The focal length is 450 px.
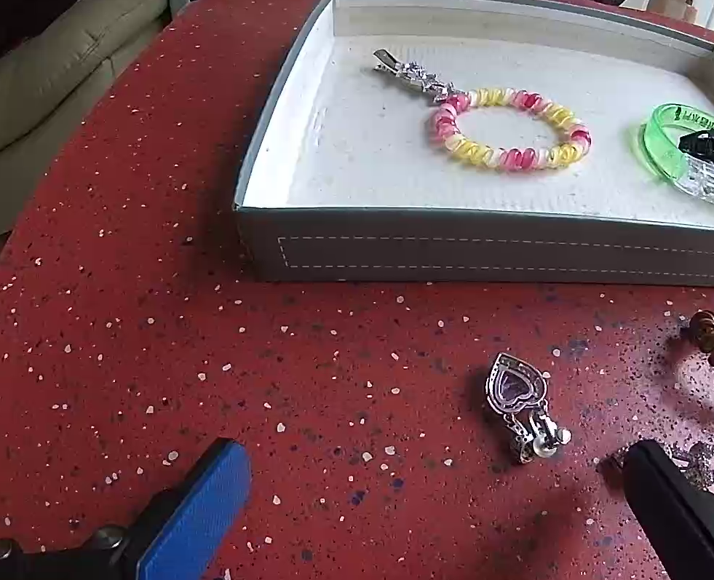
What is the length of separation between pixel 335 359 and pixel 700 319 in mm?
124

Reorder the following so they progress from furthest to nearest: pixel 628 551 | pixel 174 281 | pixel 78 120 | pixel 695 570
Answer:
1. pixel 78 120
2. pixel 174 281
3. pixel 628 551
4. pixel 695 570

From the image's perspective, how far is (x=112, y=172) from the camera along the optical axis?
0.707 feet

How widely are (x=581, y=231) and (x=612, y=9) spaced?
1.238ft

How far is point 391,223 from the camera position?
0.420ft

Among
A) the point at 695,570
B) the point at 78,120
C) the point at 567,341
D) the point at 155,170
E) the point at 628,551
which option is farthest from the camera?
the point at 78,120

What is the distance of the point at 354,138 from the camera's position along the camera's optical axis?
0.200 m

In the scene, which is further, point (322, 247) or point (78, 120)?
point (78, 120)

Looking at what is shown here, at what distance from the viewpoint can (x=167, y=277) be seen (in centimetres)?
16.7

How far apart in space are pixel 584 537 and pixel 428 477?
0.049 metres

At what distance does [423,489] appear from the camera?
0.376ft

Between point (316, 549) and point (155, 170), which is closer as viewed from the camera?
point (316, 549)

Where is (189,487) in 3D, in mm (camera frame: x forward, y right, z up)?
(89, -39, -43)

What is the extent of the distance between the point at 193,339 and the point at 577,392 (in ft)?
0.423

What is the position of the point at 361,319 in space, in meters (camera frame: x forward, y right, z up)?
(0.148, 0.001, -0.010)

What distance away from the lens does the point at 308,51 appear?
213 millimetres

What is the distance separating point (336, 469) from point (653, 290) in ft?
0.429

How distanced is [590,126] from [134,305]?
0.227 metres

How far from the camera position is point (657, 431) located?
11.4 centimetres

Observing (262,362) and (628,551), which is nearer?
(628,551)

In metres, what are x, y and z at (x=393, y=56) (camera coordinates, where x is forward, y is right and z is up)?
(0.247, 0.017, 0.142)

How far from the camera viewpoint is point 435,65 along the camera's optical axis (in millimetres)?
237

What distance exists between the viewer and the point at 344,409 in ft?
0.429
